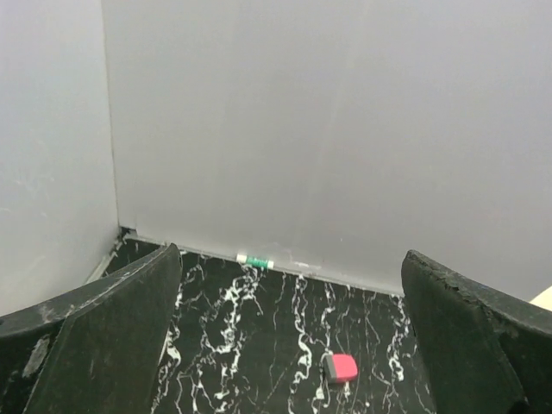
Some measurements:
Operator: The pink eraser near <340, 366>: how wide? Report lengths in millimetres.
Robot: About 56 millimetres.
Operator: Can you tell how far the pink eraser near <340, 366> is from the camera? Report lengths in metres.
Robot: About 0.621 metres.
